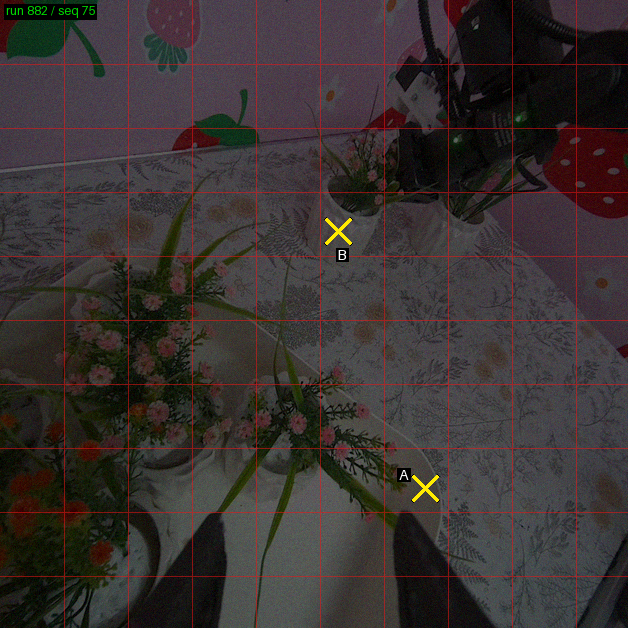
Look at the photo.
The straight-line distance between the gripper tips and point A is 0.24 m.
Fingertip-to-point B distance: 0.39 m.
